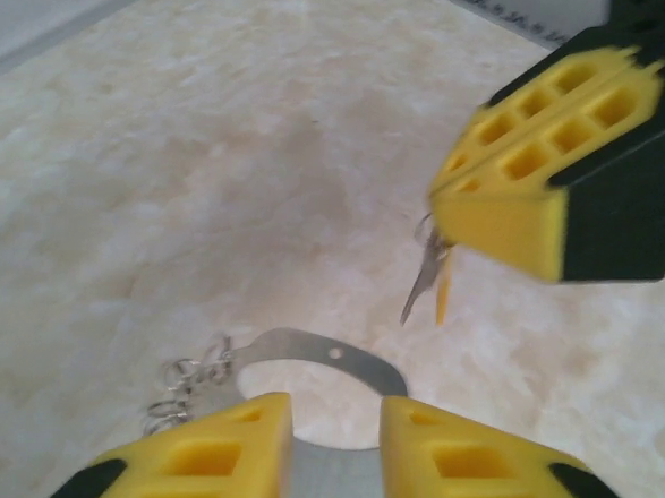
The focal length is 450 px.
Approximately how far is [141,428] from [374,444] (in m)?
0.148

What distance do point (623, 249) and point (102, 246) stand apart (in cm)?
33.5

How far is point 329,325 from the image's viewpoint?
0.322m

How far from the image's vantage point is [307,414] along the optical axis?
29.0 cm

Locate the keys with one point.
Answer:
(429,275)

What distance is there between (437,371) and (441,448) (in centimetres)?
25.3

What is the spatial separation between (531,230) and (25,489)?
306mm

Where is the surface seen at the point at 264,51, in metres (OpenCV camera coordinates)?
(-0.071, -0.206, 0.466)

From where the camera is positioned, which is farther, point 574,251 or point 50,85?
point 50,85

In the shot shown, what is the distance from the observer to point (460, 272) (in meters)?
0.354

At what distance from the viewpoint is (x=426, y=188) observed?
39.4 centimetres

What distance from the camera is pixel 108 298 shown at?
1.041ft

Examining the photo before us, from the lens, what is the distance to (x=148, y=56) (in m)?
0.447

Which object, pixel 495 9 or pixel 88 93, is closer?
pixel 88 93

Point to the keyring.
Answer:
(317, 352)

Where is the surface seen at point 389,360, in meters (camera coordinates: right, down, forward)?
(0.040, 0.079, 0.313)

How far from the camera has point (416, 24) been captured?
20.23 inches

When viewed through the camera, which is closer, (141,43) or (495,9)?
(141,43)

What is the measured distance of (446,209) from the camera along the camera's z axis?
0.130 metres
